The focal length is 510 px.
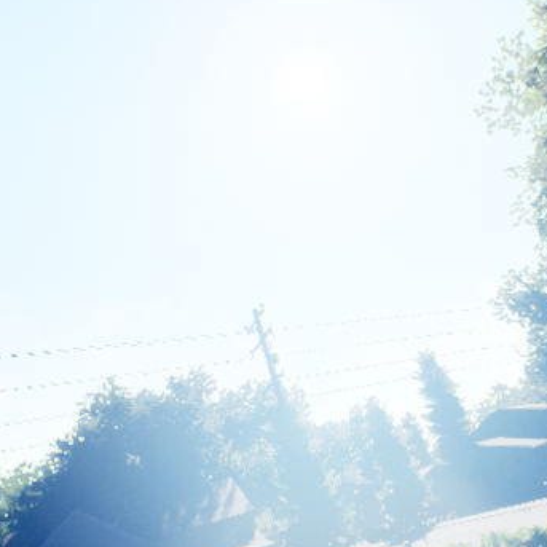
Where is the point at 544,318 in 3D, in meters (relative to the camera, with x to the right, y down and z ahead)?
(15.32, 2.60, 27.12)

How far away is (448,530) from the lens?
3970cm

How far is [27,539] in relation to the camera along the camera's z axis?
148ft

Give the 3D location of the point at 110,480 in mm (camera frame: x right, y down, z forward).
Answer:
(-19147, 25130, 60743)

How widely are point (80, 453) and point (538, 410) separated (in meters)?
57.4

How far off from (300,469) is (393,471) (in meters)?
43.9

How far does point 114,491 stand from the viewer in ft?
199

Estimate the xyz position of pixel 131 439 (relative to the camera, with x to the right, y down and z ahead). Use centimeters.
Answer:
(-1729, 2097, 6341)

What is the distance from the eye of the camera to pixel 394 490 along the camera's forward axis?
5428 cm

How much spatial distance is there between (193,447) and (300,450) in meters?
21.7

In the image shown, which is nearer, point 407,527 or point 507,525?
point 507,525

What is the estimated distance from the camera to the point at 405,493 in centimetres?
5442

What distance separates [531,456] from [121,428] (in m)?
49.7

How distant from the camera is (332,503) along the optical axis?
41331 millimetres

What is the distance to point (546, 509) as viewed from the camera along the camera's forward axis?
31.8m

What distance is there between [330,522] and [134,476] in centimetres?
2526

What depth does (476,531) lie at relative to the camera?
32.7 metres

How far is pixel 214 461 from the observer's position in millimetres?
59283

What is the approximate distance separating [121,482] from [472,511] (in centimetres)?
3782
